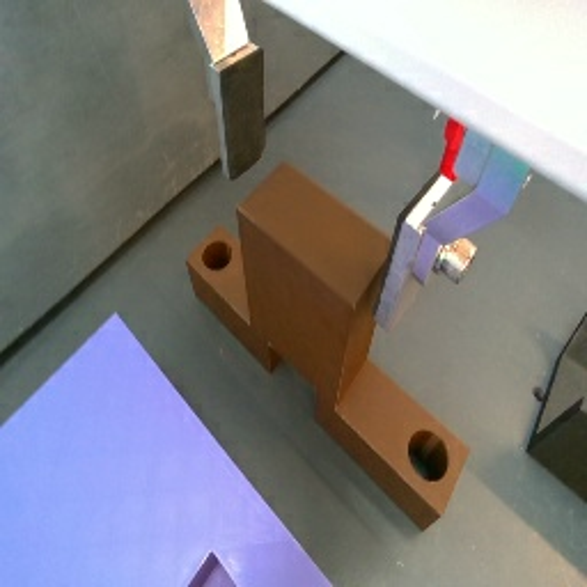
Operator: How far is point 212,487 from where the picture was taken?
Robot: Around 14.5 cm.
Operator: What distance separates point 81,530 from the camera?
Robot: Around 13.8 cm.
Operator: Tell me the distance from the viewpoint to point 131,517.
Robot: Around 14.0 cm.
